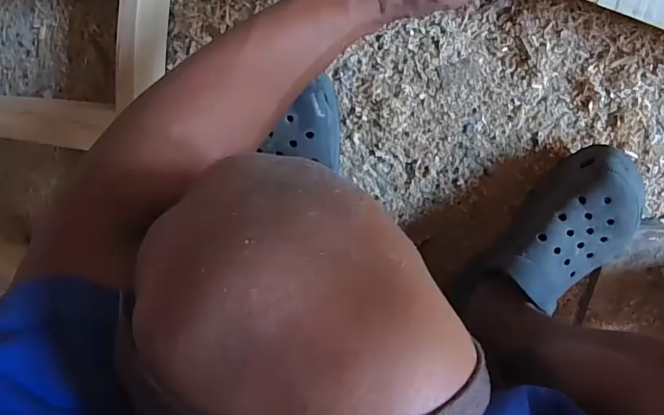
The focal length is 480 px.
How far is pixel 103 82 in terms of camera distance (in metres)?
0.563

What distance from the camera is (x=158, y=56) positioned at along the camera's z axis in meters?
0.500

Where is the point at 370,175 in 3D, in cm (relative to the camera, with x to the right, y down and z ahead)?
(4.3, -3.5, 53.3)

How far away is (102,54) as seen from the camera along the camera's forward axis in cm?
54.1

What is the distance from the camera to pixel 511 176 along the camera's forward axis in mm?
499

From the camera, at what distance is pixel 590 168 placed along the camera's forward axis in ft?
1.424

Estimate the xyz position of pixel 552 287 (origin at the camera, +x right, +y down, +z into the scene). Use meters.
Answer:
(0.226, 0.082, 0.451)

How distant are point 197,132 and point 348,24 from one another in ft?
0.444

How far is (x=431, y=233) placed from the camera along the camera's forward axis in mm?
555

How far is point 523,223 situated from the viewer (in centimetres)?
50.7

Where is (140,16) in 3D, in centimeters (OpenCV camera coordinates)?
(-20.8, -19.5, 44.0)

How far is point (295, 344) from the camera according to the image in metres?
0.107

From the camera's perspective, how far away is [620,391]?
0.228 meters
